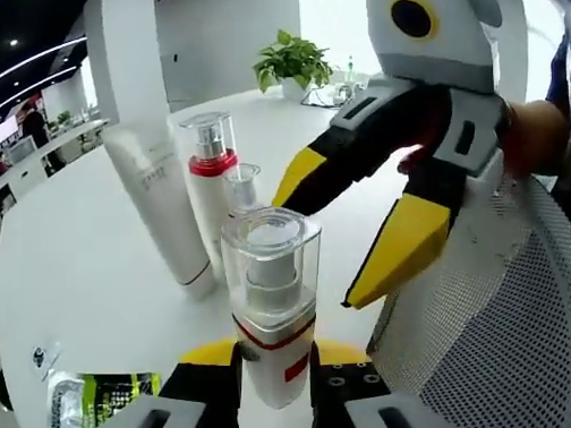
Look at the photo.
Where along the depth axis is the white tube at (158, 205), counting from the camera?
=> 15.8cm
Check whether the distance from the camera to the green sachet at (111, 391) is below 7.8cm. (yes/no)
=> no
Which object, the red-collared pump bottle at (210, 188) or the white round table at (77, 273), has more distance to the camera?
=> the white round table
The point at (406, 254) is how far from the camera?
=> 7.1cm
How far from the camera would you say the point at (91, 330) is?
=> 18.1cm
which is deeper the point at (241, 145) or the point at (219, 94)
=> the point at (219, 94)
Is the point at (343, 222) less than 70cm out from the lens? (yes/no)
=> yes
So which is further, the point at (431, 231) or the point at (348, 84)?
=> the point at (348, 84)
